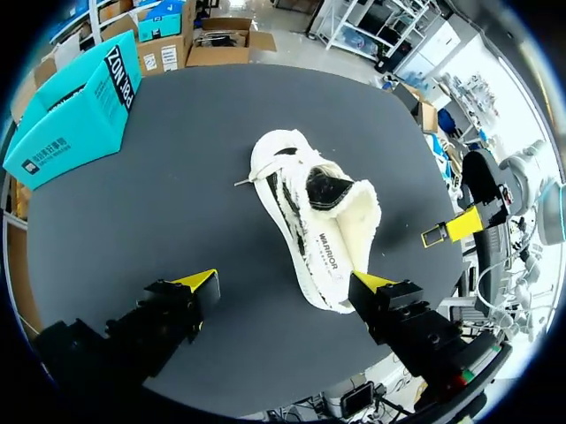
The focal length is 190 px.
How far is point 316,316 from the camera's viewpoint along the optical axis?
22.8 cm

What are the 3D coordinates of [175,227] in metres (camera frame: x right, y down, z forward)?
(-0.141, 0.026, 0.212)

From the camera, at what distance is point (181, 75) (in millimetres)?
289

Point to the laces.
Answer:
(265, 163)

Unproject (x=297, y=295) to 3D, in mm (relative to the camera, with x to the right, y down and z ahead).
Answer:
(17, 118, 231)

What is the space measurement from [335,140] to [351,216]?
0.616 feet

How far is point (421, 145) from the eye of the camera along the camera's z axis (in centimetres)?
45.5

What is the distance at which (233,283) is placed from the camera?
0.703 ft

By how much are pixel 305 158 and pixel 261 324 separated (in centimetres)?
21.3

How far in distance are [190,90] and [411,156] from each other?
1.809 ft

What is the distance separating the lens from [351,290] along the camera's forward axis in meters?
0.11

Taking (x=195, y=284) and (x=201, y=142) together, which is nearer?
(x=195, y=284)

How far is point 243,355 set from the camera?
0.19 metres

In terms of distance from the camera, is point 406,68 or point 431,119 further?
point 406,68

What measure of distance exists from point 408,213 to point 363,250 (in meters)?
0.22

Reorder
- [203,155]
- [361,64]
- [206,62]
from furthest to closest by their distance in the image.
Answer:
[361,64], [206,62], [203,155]

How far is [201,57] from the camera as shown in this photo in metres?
0.94

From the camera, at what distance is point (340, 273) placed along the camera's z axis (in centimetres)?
21.9
